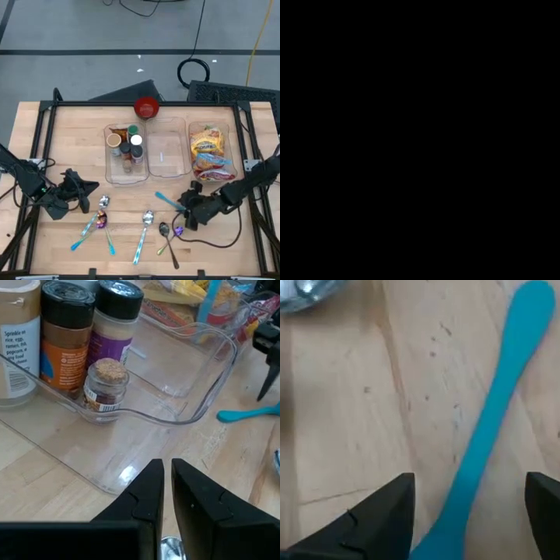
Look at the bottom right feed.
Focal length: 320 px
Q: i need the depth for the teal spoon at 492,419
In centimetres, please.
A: About 12.5 cm.
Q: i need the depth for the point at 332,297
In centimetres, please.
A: About 16.2 cm.
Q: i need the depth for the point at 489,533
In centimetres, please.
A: About 10.8 cm.
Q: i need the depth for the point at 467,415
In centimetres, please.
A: About 12.7 cm.
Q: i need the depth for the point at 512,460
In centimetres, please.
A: About 11.7 cm.
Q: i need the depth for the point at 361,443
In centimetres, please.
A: About 12.8 cm.
